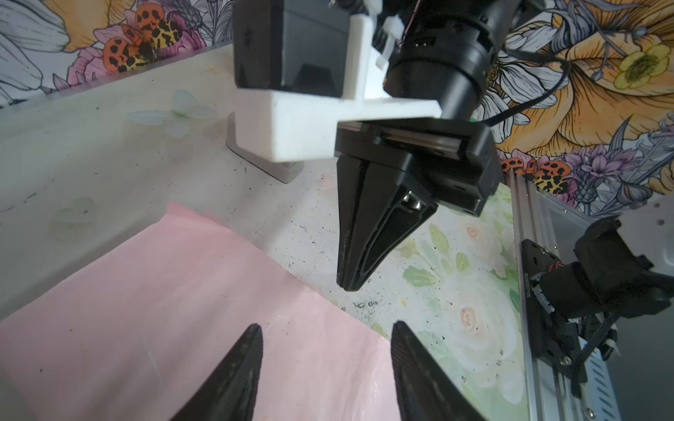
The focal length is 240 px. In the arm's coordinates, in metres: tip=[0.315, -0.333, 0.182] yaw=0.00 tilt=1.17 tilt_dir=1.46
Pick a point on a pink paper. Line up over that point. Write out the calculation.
Pink paper: pixel (111, 349)
Spot straight below the gripper: (292, 370)
Gap right in the image ≈ -0.109 m
Gap up in the image ≈ 0.007 m
Image right, in the arm's axes = (cos(yaw), sin(yaw)) = (cos(0.00), sin(0.00)) = (1.000, 0.000)
Image up, in the arm's axes = (-sin(yaw), cos(yaw)) = (0.000, 1.000)
Move = gap right × image right + gap up × image up = -0.109 × (1.000, 0.000) + 0.007 × (0.000, 1.000) = (-0.109, 0.007) m
New position = tip + move = (0.315, -0.333) + (-0.109, 0.007) = (0.206, -0.326) m
Distance to move = √((-0.109)² + 0.007²) = 0.109 m
Lined up before moving (within 0.02 m)? 0.109 ≥ 0.02, so no
